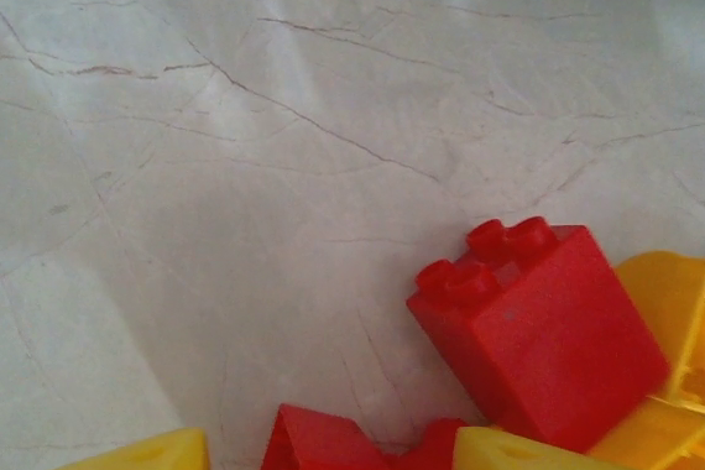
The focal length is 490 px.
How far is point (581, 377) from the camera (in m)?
0.095
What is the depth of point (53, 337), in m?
0.103
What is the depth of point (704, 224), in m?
0.137
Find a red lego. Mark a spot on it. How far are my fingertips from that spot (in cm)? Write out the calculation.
Where the fingertips would meet: at (330, 453), depth ≈ 9.3 cm
Red lego: at (533, 320), depth ≈ 9.2 cm
Ahead = object depth - fingertip depth = 9.2 - 9.3 = -0.1 cm
Right of the fingertips ≈ 3.9 cm
Down from the fingertips ≈ -2.5 cm
Distance = √(ahead² + right² + down²) = √((-0.1)² + 3.9² + (-2.5)²) = 4.6 cm
